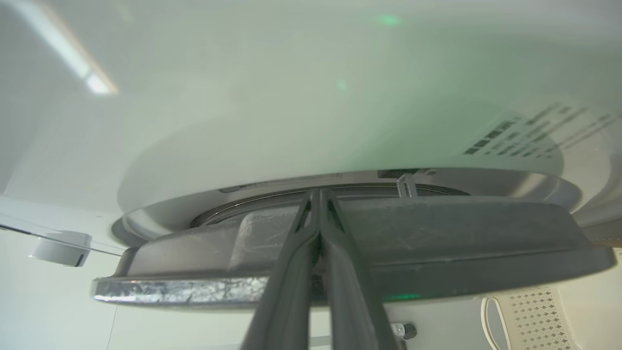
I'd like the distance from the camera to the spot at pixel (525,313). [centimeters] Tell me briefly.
Roughly 42.7 cm.
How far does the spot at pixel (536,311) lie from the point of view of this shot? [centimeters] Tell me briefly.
Estimated at 42.5 cm.
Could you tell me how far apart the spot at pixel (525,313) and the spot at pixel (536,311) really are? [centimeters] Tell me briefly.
Looks like 2.1 cm.
